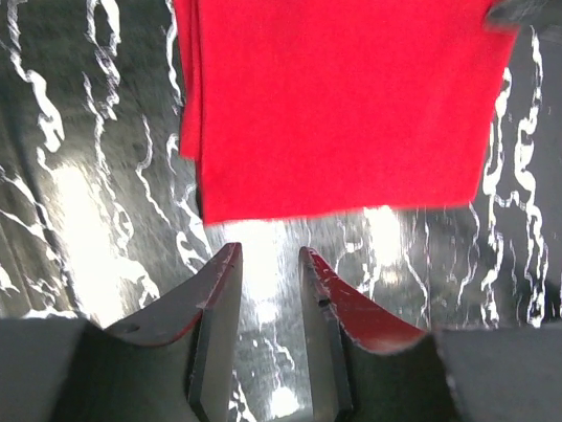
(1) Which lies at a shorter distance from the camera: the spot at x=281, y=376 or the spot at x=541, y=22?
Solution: The spot at x=541, y=22.
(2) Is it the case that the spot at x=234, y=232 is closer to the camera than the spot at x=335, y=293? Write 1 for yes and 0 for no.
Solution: 0
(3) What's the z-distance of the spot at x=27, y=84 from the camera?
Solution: 27.3cm.
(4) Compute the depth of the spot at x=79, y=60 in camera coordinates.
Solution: 27.9cm.
